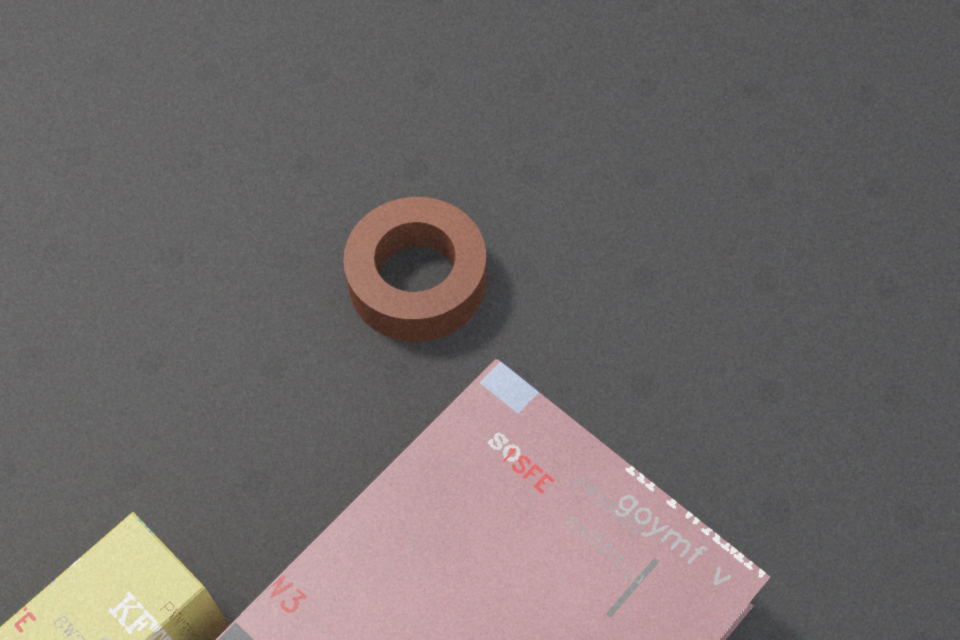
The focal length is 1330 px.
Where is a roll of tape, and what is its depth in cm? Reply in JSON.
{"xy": [407, 232], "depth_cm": 53.4}
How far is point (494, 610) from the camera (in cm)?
43.8
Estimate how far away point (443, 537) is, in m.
0.450
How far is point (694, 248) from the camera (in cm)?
54.3
